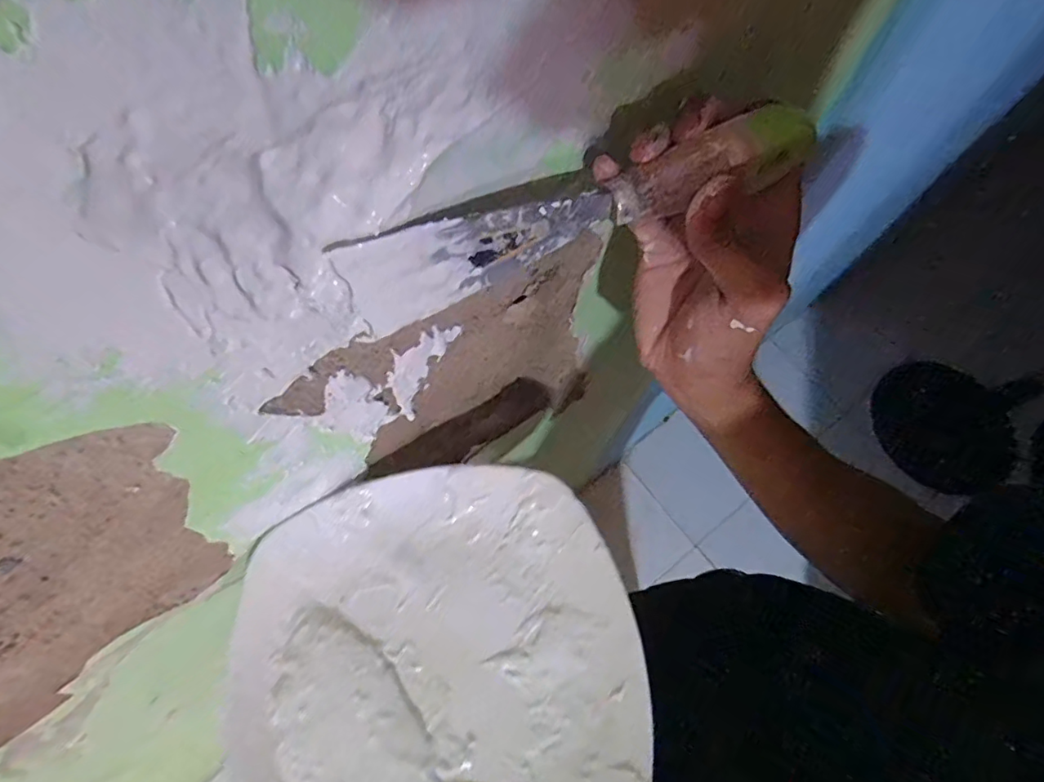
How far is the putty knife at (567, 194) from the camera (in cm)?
23.1
